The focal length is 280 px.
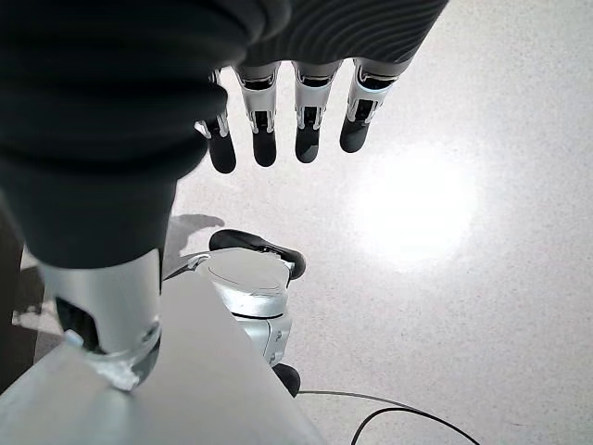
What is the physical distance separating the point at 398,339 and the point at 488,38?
643 mm

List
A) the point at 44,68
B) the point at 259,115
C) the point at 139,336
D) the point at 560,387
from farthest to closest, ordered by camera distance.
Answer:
the point at 560,387, the point at 259,115, the point at 139,336, the point at 44,68

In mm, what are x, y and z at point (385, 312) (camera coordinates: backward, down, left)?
(-579, 176, -190)

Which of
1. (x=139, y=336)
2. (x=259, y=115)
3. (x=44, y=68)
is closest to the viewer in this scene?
(x=44, y=68)

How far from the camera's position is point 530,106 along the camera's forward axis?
22.55 inches

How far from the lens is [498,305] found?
57.0 cm

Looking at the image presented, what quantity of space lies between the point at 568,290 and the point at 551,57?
47.5 cm

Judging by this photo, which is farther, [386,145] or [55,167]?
[386,145]

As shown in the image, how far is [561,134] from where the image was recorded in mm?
570

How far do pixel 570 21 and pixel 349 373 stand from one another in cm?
85.7

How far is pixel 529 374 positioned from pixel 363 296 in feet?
1.182

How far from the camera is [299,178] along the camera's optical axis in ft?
1.950

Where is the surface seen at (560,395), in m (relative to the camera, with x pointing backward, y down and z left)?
(-0.560, 0.336, -0.534)

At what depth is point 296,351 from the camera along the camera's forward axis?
0.589m

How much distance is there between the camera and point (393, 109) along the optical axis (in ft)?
1.919

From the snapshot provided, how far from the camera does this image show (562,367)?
22.13 inches

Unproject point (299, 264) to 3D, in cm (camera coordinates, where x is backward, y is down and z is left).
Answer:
(-57.3, 7.7, -1.5)

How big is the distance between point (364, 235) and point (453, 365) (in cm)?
31.2

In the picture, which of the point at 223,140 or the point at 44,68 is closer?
the point at 44,68

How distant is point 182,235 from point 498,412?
73.4cm

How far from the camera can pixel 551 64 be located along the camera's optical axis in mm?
572

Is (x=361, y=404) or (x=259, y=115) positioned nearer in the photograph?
(x=259, y=115)

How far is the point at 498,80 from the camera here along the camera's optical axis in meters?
0.576
